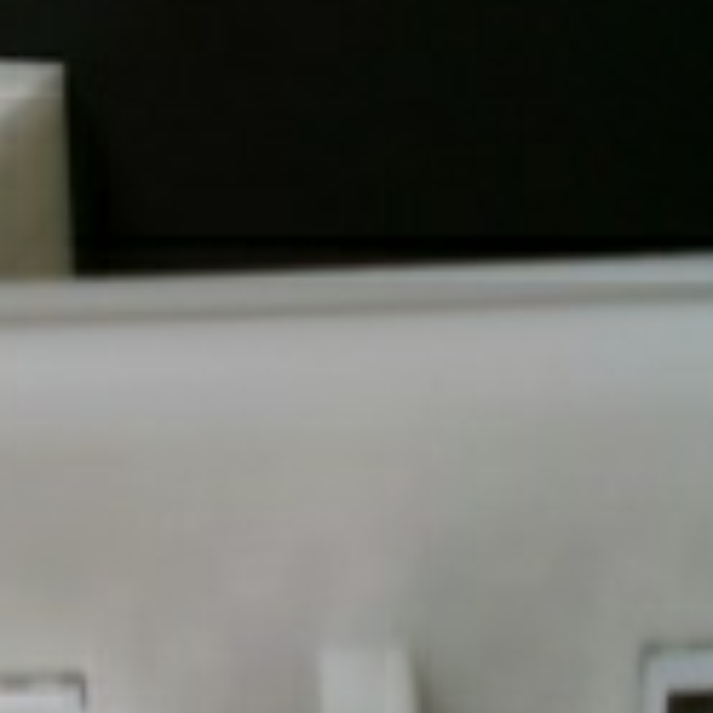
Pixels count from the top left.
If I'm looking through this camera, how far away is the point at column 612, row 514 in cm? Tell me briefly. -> 7.4 cm from the camera.
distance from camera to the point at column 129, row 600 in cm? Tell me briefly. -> Roughly 7.2 cm from the viewpoint.
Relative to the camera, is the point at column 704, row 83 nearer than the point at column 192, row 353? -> no
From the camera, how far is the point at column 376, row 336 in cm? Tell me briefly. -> Around 7.0 cm.
